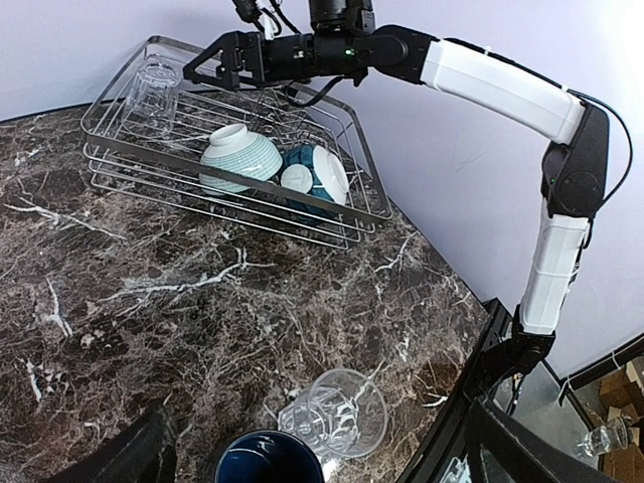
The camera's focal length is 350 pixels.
How much farther forward along the approach axis is the dish rack at (153, 178) than the fingertips? Report lengths in mm.
Answer:
~374 mm
Lateral offset direction of the dish rack at (153, 178) relative to the TCP: left or right?
Answer:
left
